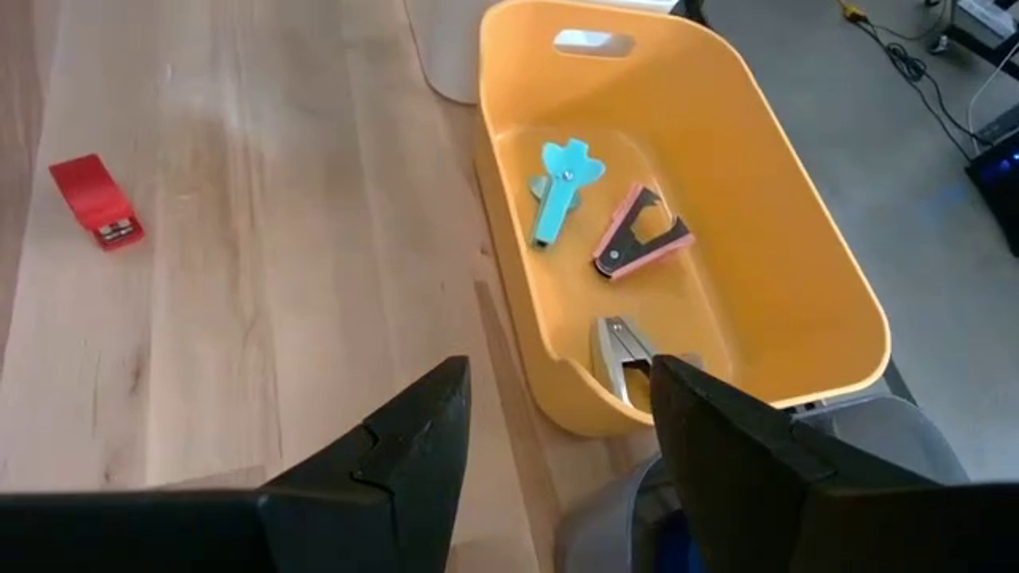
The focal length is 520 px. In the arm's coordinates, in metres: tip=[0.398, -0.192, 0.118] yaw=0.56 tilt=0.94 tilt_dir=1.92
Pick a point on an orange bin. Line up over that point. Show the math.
Orange bin: at (796, 287)
Going straight down, the gripper lands at: (464, 482)
Gap right in the picture ≈ 0.143 m
Gap up in the picture ≈ 0.085 m
Picture right, in the arm's axes = (cos(yaw), sin(yaw)) = (cos(0.56), sin(0.56)) = (0.847, 0.531)
Picture up, in the arm's axes = (-sin(yaw), cos(yaw)) = (-0.531, 0.847)
Move = gap right × picture right + gap up × picture up = 0.143 × (0.847, 0.531) + 0.085 × (-0.531, 0.847) = (0.076, 0.148) m
Target = tip + move = (0.398, -0.192) + (0.076, 0.148) = (0.474, -0.044) m
Length of the move = √(0.076² + 0.148²) = 0.166 m
Already lined up (within 0.02 m)? 0.166 ≥ 0.02, so no
